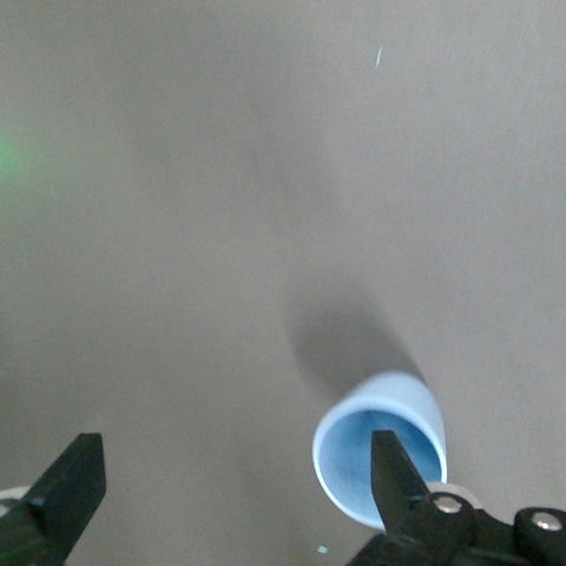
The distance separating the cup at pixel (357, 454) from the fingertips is 20 centimeters.
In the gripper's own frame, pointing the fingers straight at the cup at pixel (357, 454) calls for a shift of 8 centimeters to the right and 8 centimeters down.
